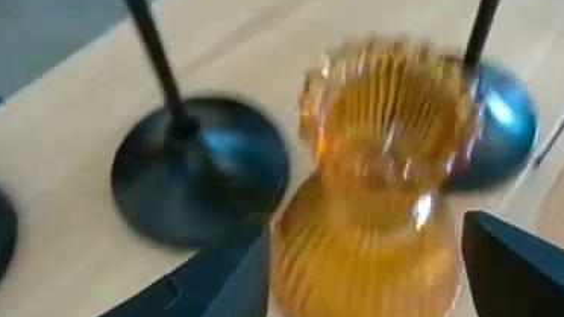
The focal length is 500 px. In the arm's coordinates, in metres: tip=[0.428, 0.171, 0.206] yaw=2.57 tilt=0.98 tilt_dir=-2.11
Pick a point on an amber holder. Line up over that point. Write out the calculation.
Amber holder: pixel (370, 226)
Going straight down, the gripper lands at: (370, 302)
Gap right in the image ≈ -0.001 m
Gap up in the image ≈ 0.012 m
Image right, in the arm's axes = (cos(yaw), sin(yaw)) = (cos(2.57), sin(2.57)) = (-0.841, 0.541)
Image up, in the arm's axes = (-sin(yaw), cos(yaw)) = (-0.541, -0.841)
Move = gap right × image right + gap up × image up = -0.001 × (-0.841, 0.541) + 0.012 × (-0.541, -0.841) = (-0.006, -0.011) m
Target = tip + move = (0.428, 0.171) + (-0.006, -0.011) = (0.422, 0.160) m
Length of the move = √((-0.006)² + (-0.011)²) = 0.013 m
Lined up before the move (within 0.02 m)? 0.013 < 0.02, so yes
